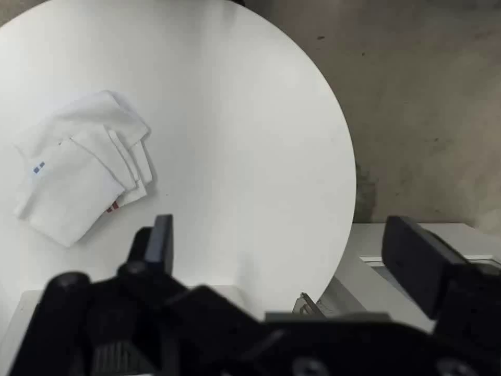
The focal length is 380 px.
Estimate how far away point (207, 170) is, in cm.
77.3
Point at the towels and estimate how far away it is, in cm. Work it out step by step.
Pixel: (72, 194)
Edge pixels: (15, 209), (144, 123)
Apparent size = sqrt((144 - 15)^2 + (209 - 123)^2) = 155 px
True size ≈ 29.1 cm
Depth = focal length * true size / apparent size = 380 * 29.1 / 155 = 71.3 cm
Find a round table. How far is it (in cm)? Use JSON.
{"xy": [260, 130], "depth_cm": 76.2}
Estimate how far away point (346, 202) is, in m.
0.842
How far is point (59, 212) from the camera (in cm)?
71.3
